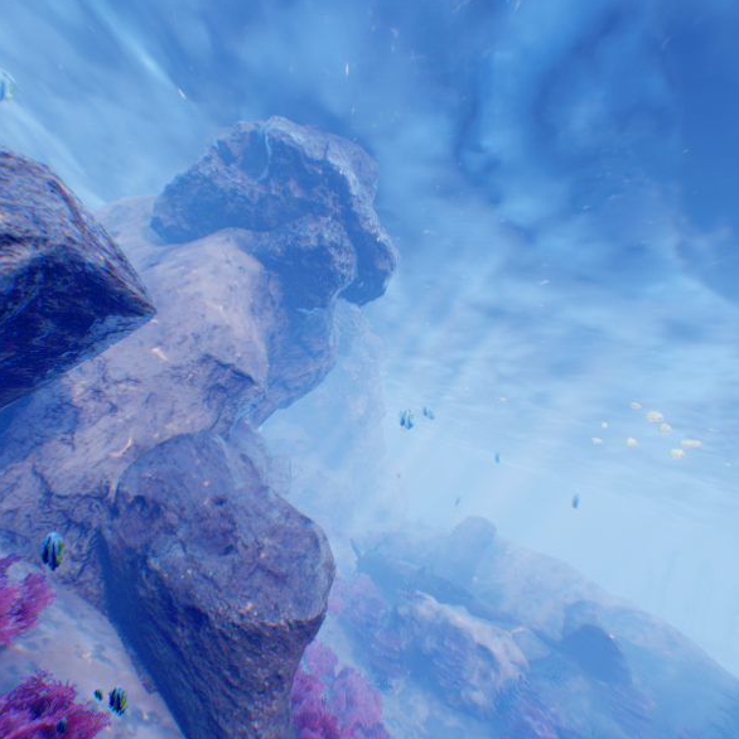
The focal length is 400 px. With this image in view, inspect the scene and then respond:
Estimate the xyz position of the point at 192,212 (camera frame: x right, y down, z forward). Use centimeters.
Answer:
(-503, -444, 1141)

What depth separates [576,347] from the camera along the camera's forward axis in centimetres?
1928

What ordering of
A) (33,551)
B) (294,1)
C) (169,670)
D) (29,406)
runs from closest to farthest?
(169,670) → (33,551) → (29,406) → (294,1)

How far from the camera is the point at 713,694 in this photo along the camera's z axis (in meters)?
11.9

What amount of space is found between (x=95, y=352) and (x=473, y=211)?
11.7 m

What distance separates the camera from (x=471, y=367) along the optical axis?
87.8ft

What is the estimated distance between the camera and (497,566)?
2100 cm

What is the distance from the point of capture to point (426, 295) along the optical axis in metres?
19.5

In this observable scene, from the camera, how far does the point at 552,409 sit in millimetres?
29013

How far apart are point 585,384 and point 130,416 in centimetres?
2275

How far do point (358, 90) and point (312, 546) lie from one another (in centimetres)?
1078

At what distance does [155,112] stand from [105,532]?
559 inches

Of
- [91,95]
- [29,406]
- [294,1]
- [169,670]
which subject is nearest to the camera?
[169,670]

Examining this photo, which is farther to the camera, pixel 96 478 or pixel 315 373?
pixel 315 373

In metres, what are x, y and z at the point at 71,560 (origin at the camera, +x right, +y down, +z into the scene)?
(-4.40, 2.82, 5.78)

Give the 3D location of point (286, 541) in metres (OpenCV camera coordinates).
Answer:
(-1.23, 2.57, 5.93)

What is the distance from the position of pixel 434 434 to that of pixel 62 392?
176 feet

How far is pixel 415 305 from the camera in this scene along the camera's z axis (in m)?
21.0

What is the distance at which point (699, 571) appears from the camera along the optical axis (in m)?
44.0

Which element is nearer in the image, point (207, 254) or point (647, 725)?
point (207, 254)

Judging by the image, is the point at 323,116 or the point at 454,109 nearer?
the point at 454,109

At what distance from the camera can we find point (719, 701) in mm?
11687

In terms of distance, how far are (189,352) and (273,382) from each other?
4997 mm
